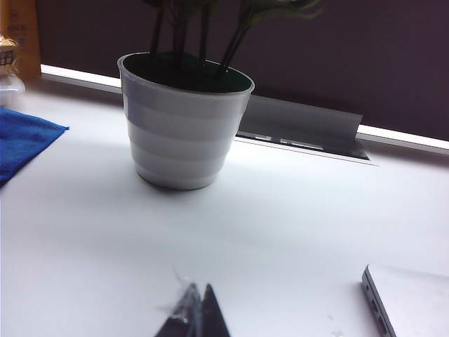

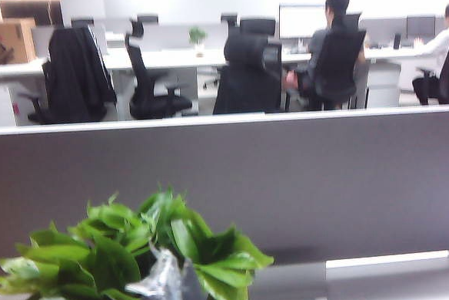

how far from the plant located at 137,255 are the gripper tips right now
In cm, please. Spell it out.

Twenty-eight centimetres

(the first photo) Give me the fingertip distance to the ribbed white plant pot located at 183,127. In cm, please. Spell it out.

Twenty-six centimetres

